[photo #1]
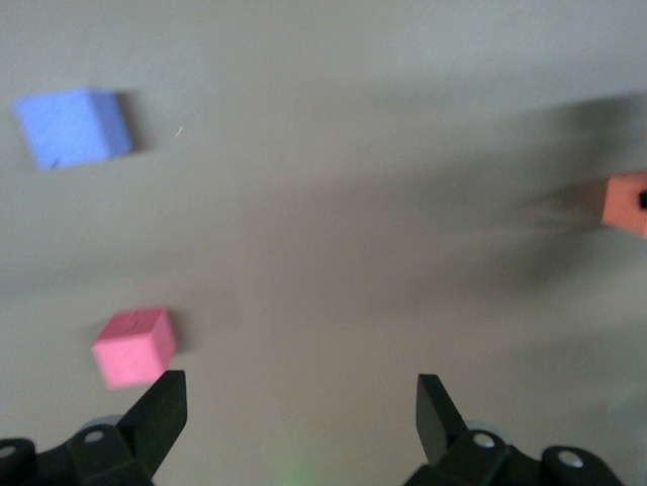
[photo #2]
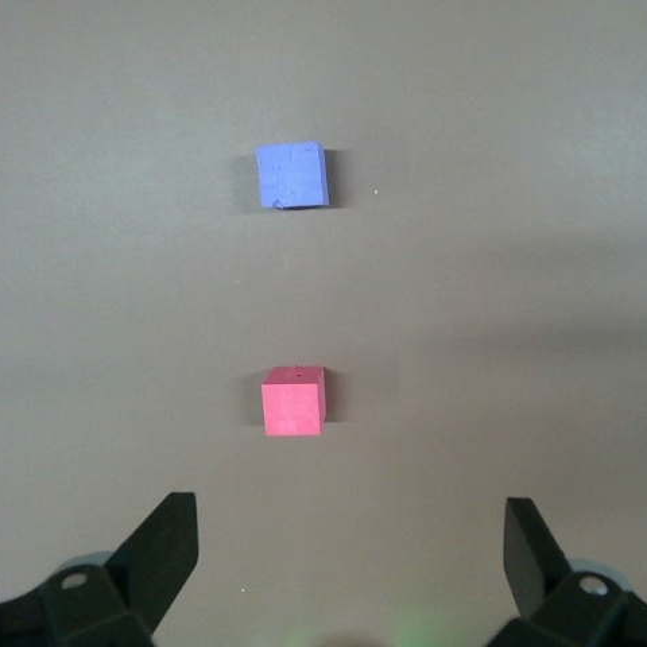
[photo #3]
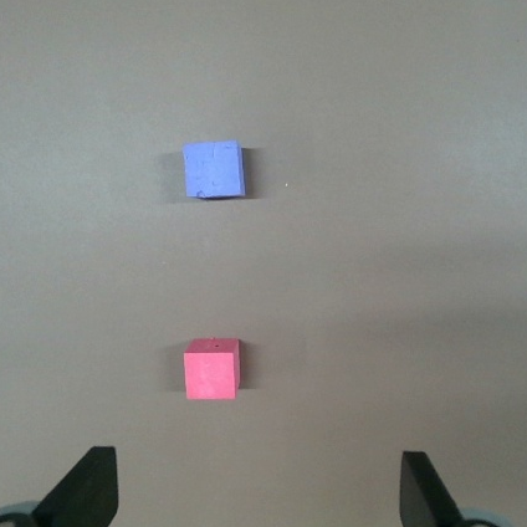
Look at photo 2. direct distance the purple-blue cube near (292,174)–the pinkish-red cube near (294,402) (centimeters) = 23.5
